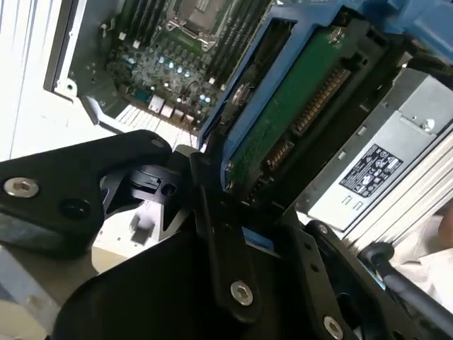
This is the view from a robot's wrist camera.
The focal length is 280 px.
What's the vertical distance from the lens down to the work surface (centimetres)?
47 cm

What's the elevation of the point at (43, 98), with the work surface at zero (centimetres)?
17 cm

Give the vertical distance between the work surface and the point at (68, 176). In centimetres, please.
40 cm

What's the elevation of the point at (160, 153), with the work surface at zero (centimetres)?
37 cm

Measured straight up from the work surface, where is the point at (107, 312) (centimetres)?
43 cm

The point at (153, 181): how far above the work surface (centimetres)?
38 cm

